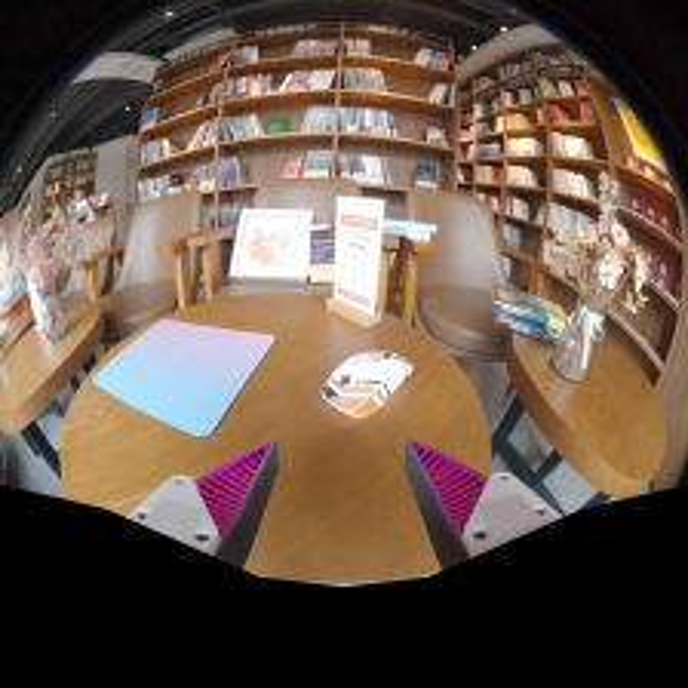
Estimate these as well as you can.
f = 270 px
Measured in 3D, the distance from the spot at (351, 170) to the round wooden tabletop at (293, 462) is 1.836 metres.
From where the picture was taken, the round wooden tabletop at (293, 462) is about 0.229 metres away.
The distance separating the spot at (449, 210) and the spot at (293, 287) is roughly 0.715 metres.
Comparing the spot at (305, 520) and the spot at (293, 287), the more distant object is the spot at (293, 287).
The camera depth at the spot at (351, 170) is 1.547 metres.
